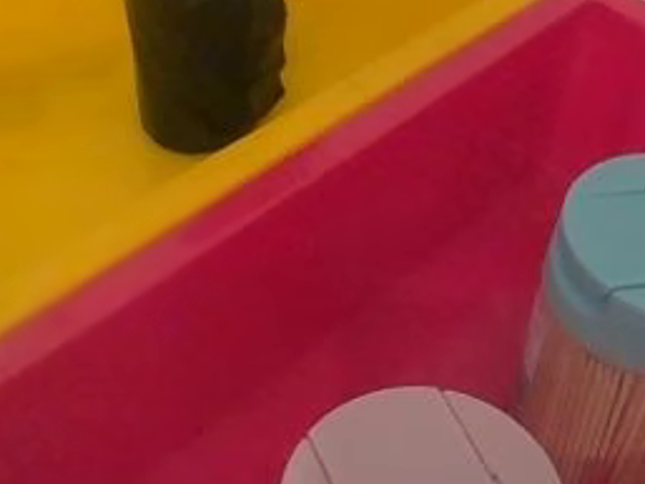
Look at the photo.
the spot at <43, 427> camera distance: 8.4 inches
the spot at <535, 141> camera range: 12.4 inches
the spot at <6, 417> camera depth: 8.1 inches
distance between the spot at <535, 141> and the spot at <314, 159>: 4.0 inches
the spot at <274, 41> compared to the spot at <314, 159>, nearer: the spot at <314, 159>
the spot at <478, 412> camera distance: 7.0 inches
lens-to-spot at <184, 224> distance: 9.0 inches
